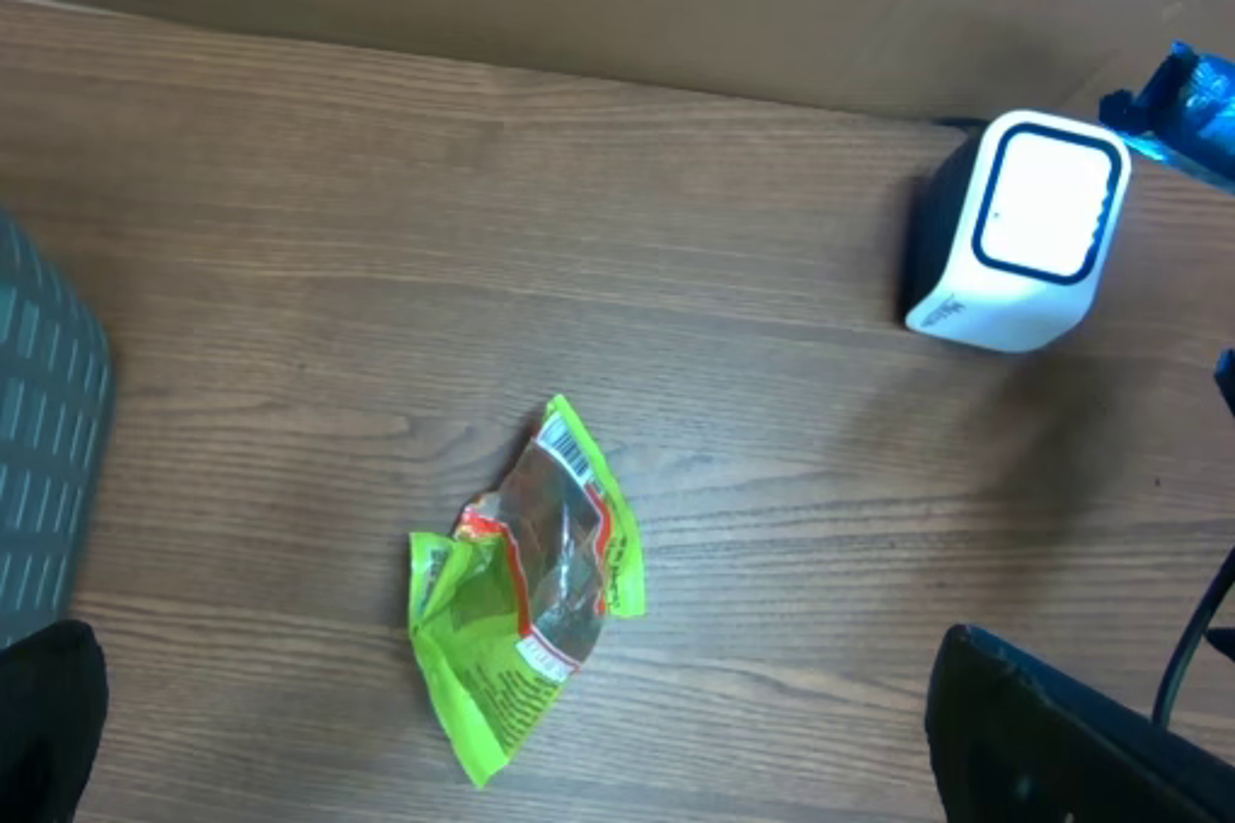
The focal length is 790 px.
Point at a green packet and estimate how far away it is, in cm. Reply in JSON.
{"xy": [529, 577], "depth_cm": 40.4}
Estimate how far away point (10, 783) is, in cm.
8.1
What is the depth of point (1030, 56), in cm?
48.6
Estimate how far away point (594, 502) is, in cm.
41.9
